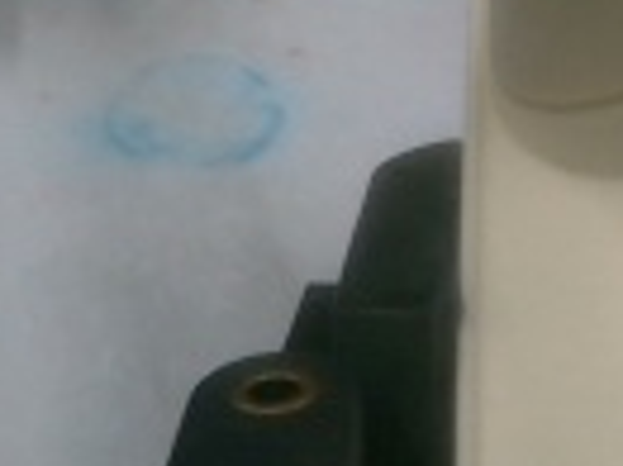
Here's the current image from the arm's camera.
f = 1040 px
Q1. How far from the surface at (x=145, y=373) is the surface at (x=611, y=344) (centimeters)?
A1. Roughly 17.3 centimeters.

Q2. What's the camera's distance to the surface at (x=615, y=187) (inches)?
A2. The camera is 3.6 inches from the surface at (x=615, y=187).

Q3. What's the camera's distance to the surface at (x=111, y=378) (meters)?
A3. About 0.243 meters.

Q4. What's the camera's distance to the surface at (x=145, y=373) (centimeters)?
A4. It's 24.3 centimeters away.

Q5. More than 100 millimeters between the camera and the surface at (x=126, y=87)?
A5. yes

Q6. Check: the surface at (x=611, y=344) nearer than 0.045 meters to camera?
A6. no

